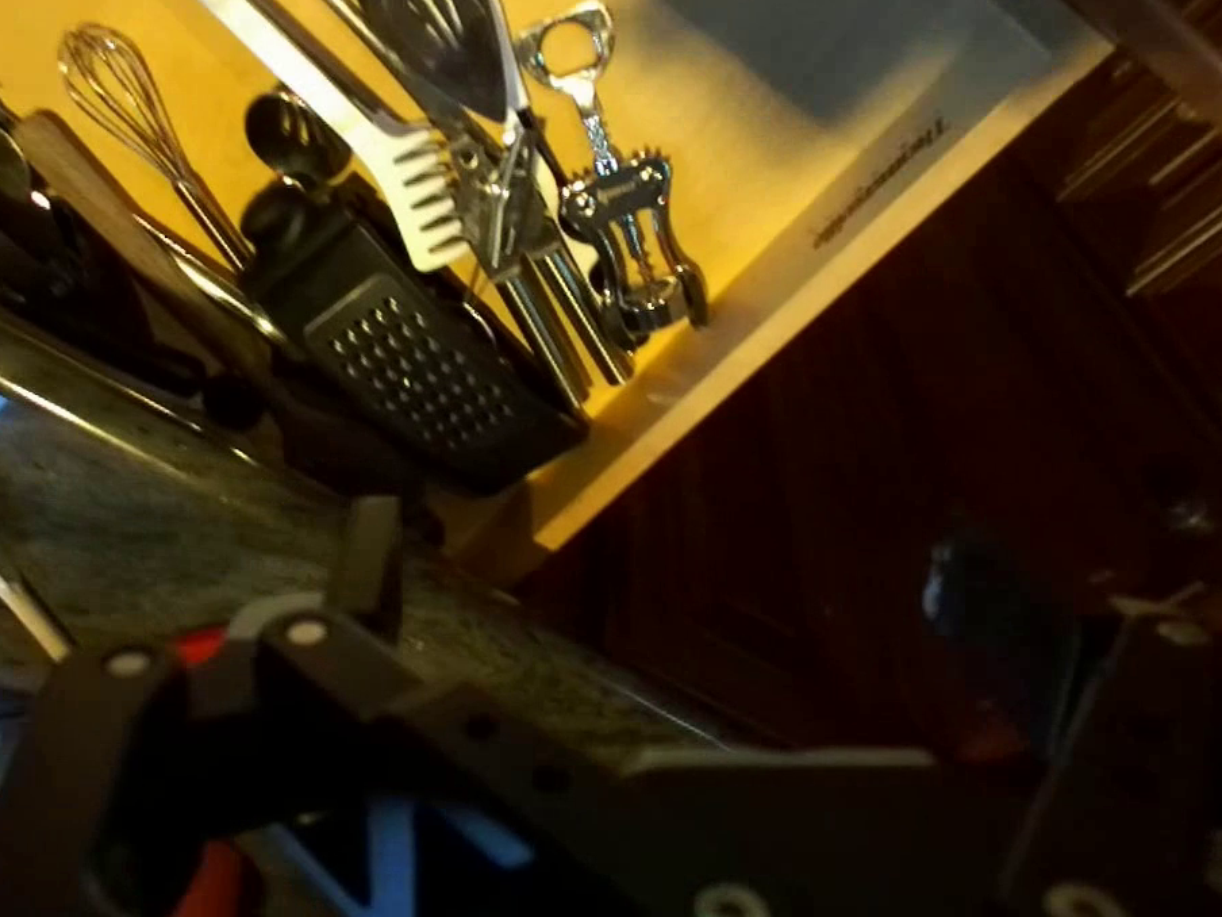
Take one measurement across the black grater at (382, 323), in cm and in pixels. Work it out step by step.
Real span ≈ 23.1 cm
Edges: (257, 198), (530, 472)
Span in pixels = √((530 − 257)² + (472 − 198)²) = 387 px
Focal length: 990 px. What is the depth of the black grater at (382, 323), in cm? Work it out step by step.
Distance = focal length × real span ÷ span in pixels = 990 × 23.1 ÷ 387 = 59.1 cm
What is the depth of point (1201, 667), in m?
0.11
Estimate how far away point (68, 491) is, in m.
0.50
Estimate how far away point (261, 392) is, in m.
0.63
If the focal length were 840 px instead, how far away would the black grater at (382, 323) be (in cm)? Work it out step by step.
Distance = focal length × real span ÷ span in pixels = 840 × 23.1 ÷ 387 = 50.1 cm
